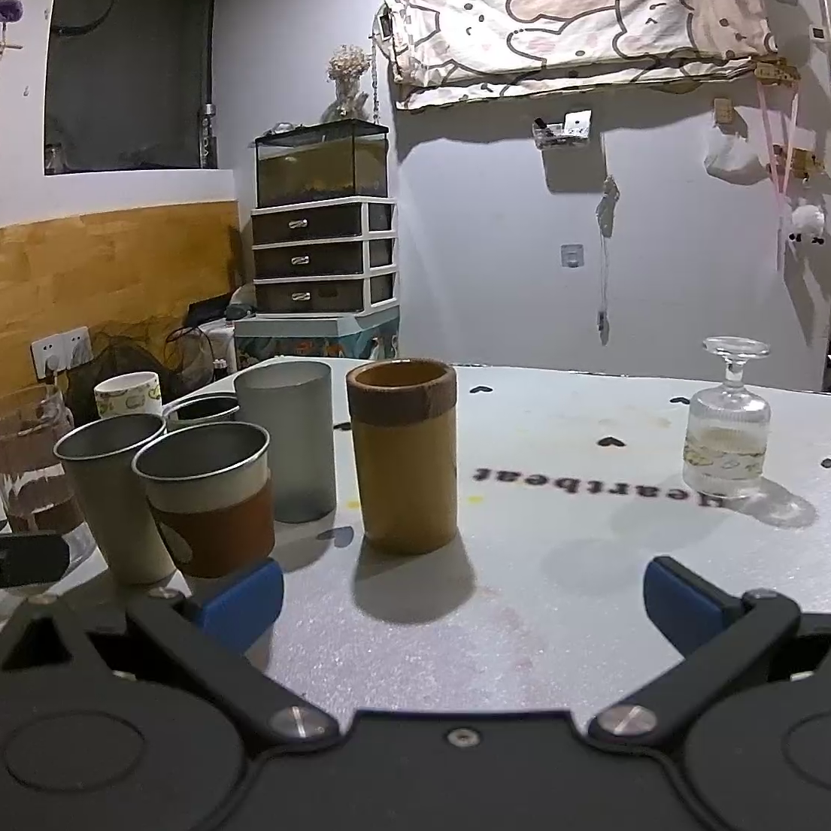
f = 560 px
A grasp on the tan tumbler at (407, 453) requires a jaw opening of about 6.8 cm.
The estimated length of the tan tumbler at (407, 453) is 13.9 cm.
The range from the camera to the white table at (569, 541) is 39.3 cm.
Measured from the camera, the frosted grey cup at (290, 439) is 40.1 cm away.
